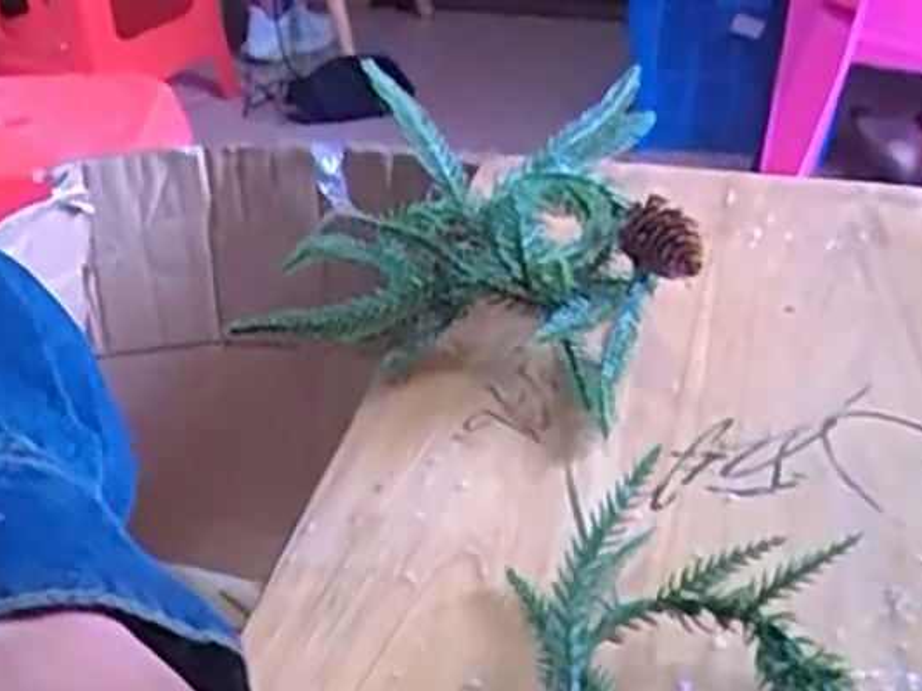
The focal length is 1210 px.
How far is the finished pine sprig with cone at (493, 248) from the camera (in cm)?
41.4
